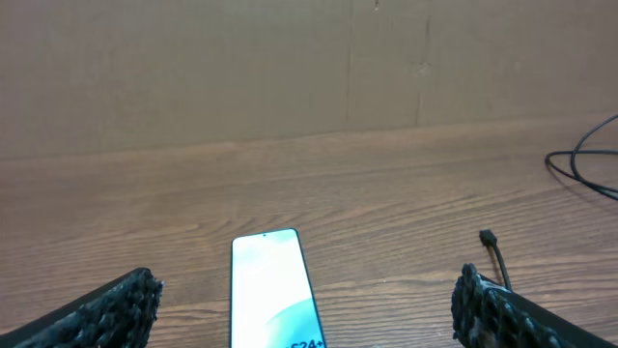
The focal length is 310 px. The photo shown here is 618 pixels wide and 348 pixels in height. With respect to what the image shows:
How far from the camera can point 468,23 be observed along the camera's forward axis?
1.859 feet

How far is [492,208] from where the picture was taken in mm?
398

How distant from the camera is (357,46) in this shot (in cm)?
56.3

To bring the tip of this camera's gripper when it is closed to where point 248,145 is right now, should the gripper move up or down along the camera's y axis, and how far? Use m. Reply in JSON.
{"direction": "up", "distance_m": 0.088}

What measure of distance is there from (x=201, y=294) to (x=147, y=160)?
1.119 ft

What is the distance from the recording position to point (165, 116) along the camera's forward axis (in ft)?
1.893

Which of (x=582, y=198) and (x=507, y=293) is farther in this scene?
(x=582, y=198)

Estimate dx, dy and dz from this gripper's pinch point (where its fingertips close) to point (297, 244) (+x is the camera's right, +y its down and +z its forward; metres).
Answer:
(-0.012, 0.042, 0.246)

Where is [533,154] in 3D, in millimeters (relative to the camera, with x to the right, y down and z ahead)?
(375, -34, 522)

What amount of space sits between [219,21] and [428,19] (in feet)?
1.190

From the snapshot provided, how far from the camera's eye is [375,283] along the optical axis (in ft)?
0.994

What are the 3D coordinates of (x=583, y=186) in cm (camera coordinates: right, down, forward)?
(38.3, 1.6, 43.4)

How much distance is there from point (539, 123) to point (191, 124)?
69.4cm

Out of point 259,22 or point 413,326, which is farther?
point 259,22

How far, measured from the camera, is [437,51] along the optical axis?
0.583 meters

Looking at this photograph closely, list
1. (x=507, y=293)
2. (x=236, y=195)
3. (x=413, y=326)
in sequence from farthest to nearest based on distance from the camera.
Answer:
(x=236, y=195)
(x=413, y=326)
(x=507, y=293)

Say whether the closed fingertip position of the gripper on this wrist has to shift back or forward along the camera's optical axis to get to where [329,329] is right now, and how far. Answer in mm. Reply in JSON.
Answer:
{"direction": "forward", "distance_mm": 168}

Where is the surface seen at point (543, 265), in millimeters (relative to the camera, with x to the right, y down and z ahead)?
(236, 92, 315)

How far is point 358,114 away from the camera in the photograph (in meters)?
0.623

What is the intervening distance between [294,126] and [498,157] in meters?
0.364

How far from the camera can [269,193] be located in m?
0.445

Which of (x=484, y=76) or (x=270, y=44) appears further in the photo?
(x=484, y=76)

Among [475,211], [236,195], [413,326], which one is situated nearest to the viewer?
[413,326]

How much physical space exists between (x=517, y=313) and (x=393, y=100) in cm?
58.9

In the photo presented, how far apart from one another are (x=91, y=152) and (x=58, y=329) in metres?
0.648

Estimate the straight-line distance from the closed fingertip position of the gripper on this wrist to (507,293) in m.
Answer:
0.053

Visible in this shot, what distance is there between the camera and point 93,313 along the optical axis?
6.9cm
